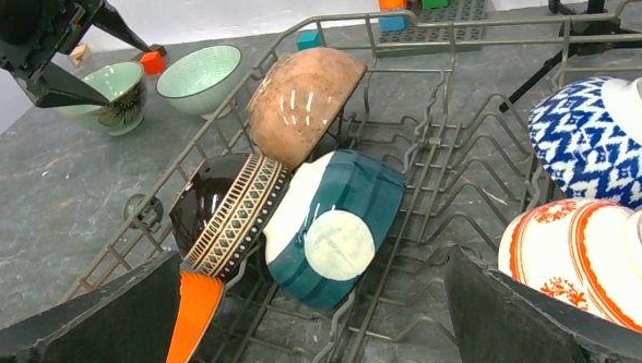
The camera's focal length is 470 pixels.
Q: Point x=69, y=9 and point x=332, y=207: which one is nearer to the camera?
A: Point x=332, y=207.
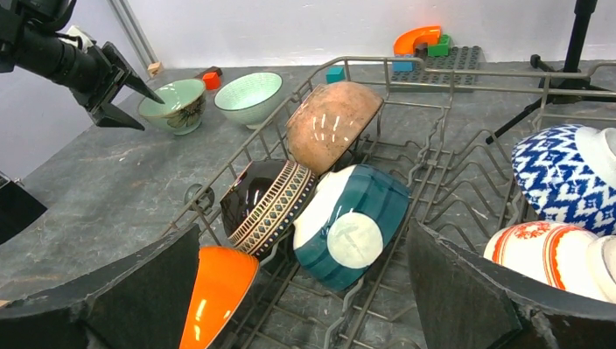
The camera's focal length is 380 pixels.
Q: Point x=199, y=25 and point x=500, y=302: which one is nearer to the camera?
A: Point x=500, y=302.
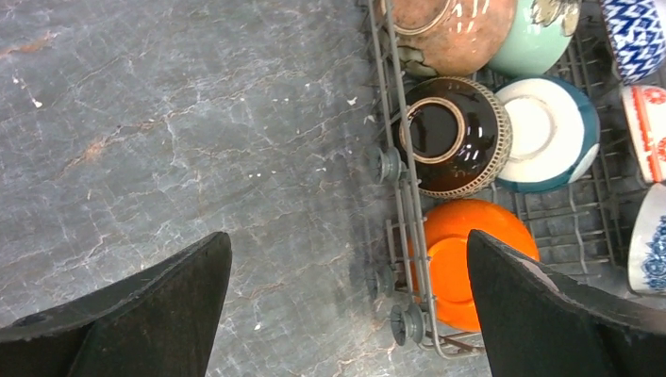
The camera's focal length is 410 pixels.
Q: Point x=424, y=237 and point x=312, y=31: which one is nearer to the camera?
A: Point x=424, y=237.
